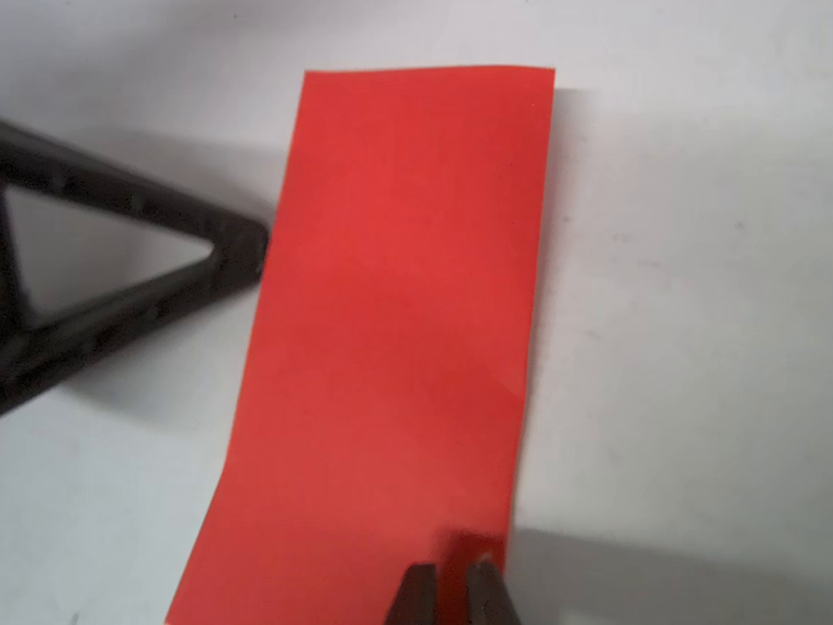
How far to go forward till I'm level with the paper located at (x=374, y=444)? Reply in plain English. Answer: Depth-wise, along the approach, the paper located at (x=374, y=444) lies in front of the fingers by 2.4 centimetres.
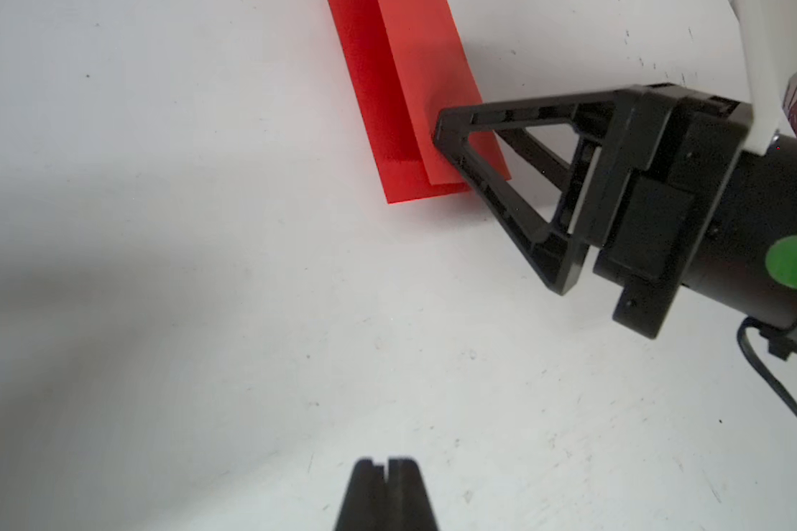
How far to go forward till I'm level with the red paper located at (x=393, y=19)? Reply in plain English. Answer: Depth-wise, along the approach, the red paper located at (x=393, y=19) lies in front of the fingers by 15.1 centimetres.
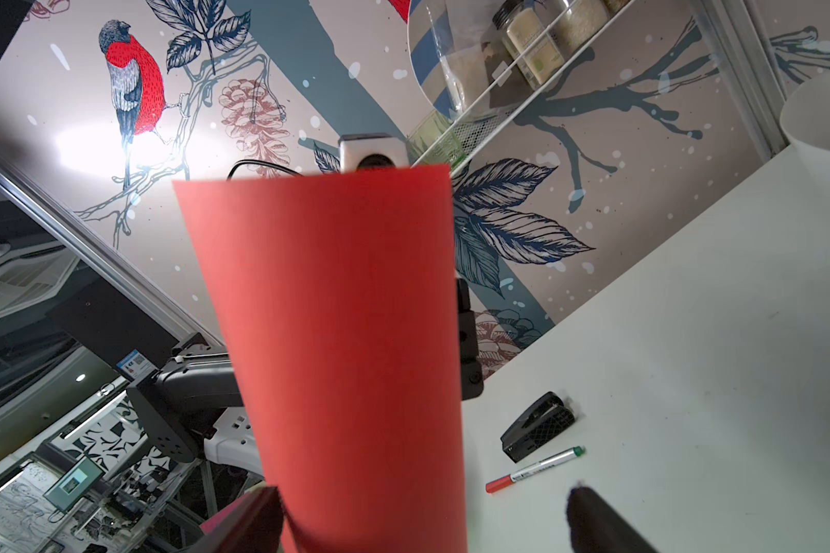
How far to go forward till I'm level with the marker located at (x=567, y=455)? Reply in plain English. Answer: Depth-wise, along the approach, the marker located at (x=567, y=455) lies in front of the fingers by 24.9 centimetres.
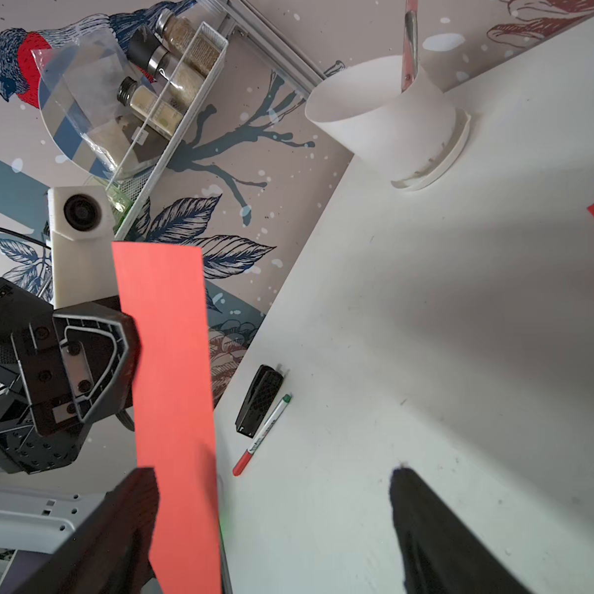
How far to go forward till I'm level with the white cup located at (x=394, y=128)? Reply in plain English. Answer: Depth-wise, along the approach, the white cup located at (x=394, y=128) lies in front of the fingers by 37.5 centimetres.
